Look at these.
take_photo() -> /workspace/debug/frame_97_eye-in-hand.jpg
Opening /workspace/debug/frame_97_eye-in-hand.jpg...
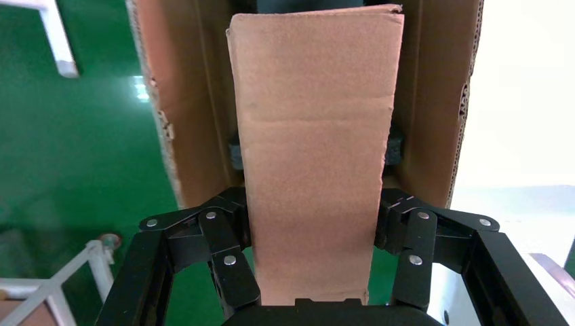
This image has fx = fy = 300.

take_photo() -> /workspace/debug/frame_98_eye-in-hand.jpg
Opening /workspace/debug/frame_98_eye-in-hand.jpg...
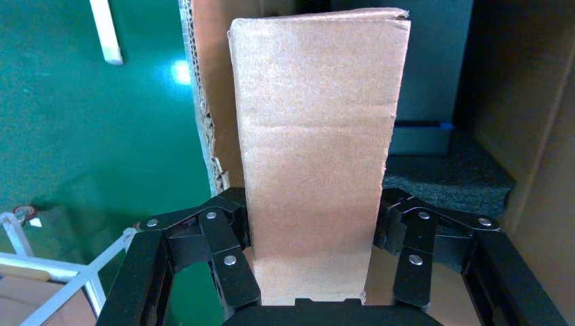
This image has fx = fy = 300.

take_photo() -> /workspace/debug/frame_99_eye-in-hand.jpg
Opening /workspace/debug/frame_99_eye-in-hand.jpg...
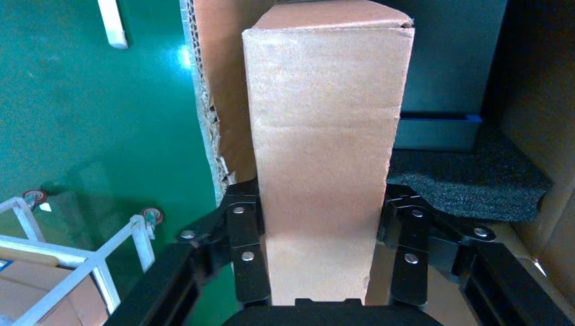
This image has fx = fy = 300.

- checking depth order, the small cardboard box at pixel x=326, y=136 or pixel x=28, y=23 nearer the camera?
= small cardboard box at pixel x=326, y=136
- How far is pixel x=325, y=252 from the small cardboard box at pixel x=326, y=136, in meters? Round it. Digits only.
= 0.06
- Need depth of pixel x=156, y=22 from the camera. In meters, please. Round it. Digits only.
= 0.77
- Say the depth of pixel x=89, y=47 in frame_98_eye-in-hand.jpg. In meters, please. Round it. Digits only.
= 0.86
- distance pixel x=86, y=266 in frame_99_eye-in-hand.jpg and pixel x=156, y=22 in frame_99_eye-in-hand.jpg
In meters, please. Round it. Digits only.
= 0.77
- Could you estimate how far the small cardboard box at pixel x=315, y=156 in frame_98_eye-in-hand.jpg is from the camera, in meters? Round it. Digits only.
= 0.12
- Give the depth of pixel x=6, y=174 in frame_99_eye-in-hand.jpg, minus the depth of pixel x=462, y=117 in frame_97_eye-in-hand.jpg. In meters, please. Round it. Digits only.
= 1.05
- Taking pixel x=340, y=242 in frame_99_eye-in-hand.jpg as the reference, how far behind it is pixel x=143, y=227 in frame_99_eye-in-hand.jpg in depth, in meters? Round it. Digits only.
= 0.99
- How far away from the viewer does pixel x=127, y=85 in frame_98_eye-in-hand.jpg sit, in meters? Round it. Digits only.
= 0.89
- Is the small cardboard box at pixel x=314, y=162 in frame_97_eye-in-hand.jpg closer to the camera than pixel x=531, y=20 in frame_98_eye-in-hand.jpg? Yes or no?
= yes
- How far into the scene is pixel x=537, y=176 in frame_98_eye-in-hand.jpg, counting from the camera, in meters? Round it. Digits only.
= 0.31
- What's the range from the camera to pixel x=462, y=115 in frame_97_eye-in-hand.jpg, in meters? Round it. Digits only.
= 0.26
